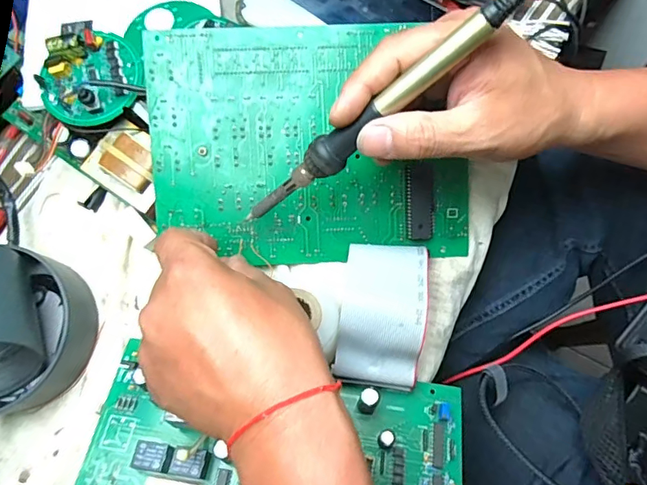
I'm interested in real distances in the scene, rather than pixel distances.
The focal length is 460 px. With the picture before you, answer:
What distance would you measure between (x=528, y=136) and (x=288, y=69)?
160 millimetres

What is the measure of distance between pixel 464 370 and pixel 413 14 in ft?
1.007

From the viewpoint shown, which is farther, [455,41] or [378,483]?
[378,483]

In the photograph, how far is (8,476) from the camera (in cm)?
30.1

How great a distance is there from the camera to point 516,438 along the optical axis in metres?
0.399

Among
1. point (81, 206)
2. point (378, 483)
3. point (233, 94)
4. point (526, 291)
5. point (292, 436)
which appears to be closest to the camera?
point (292, 436)

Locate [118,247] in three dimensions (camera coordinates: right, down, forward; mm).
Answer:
(-151, 4, 337)

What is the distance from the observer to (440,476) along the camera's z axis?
281 millimetres

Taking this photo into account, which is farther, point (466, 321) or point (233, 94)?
point (466, 321)

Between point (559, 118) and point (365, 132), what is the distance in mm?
104

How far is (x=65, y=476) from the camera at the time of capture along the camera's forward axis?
29.9 centimetres

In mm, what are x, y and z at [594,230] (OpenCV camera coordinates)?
(219, -10, 372)

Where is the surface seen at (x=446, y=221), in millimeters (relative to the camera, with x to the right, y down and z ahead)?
(88, -15, 327)

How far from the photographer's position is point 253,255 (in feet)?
1.059

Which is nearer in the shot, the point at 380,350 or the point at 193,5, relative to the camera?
the point at 380,350

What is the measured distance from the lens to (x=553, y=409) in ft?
1.364

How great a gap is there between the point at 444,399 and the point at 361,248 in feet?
0.375

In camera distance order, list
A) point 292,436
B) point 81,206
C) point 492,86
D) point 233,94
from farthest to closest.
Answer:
point 81,206 > point 233,94 > point 492,86 > point 292,436

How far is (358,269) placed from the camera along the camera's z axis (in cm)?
29.0

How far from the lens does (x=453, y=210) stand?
0.327 metres

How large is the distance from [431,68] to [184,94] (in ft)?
0.554

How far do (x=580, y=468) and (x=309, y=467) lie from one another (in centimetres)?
30.6

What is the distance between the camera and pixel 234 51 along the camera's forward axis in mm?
307
